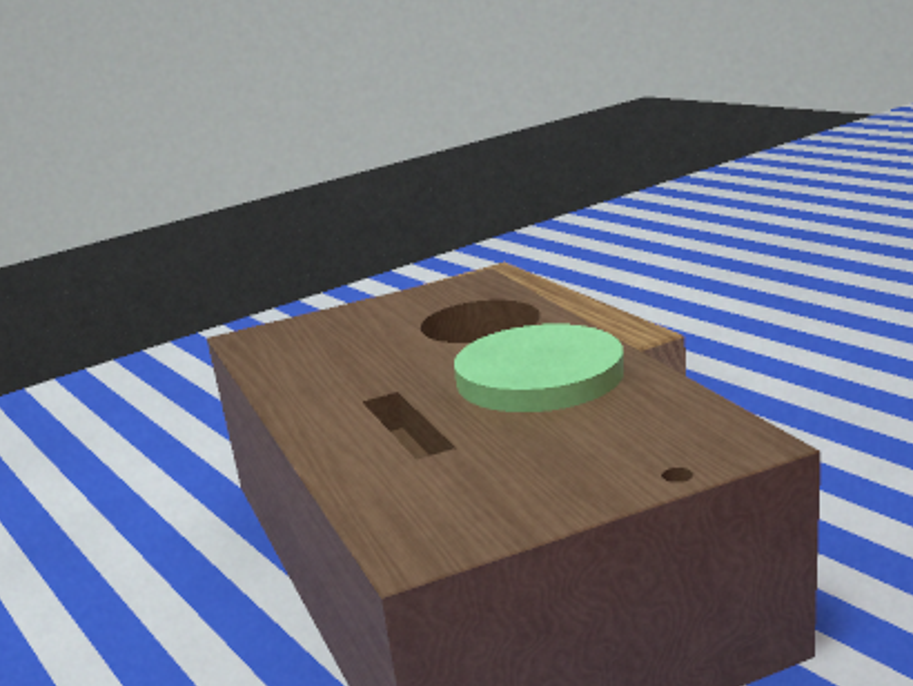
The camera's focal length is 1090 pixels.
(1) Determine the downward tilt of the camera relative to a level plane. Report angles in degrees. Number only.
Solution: 21
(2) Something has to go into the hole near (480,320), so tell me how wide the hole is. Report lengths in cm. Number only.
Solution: 4.5
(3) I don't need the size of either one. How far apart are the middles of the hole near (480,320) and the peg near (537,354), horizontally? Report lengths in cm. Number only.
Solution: 6.1
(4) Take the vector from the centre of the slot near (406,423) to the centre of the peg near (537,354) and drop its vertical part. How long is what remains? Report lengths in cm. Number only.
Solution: 4.9
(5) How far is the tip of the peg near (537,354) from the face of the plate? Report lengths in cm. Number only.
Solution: 0.8
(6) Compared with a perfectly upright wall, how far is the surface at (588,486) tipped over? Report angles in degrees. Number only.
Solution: 90
